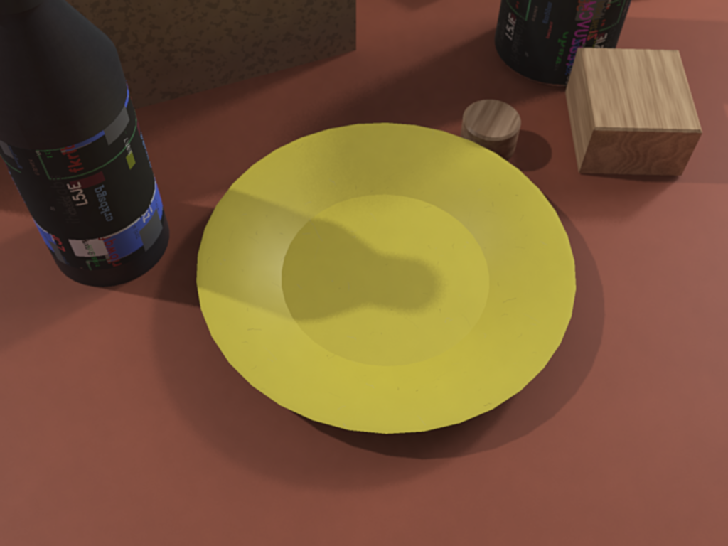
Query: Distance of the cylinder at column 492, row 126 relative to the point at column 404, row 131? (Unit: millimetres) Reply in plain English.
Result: The straight-line distance between the point at column 404, row 131 and the cylinder at column 492, row 126 is 48mm.
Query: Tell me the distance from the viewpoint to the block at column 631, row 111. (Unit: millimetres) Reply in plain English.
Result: The estimated depth of the block at column 631, row 111 from the camera is 440mm.
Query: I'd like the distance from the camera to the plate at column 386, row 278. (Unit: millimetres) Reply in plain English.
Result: The plate at column 386, row 278 sits 416mm from the camera.
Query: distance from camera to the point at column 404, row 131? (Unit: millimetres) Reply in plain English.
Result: Relative to the camera, the point at column 404, row 131 sits at a depth of 456mm.
